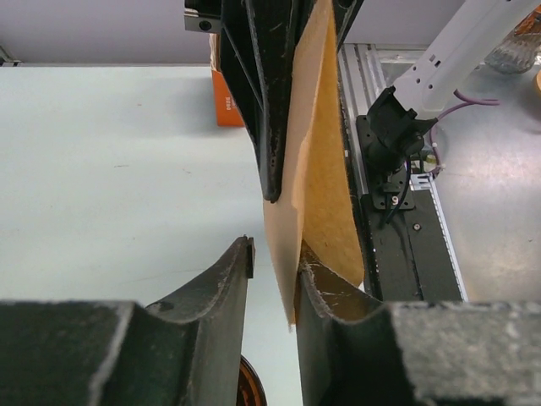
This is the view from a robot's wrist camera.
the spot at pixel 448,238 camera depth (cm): 52.5
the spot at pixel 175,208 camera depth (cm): 53.4
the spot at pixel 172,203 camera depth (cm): 53.9
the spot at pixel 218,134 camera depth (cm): 60.8
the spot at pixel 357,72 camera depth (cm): 69.5
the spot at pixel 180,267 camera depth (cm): 49.0
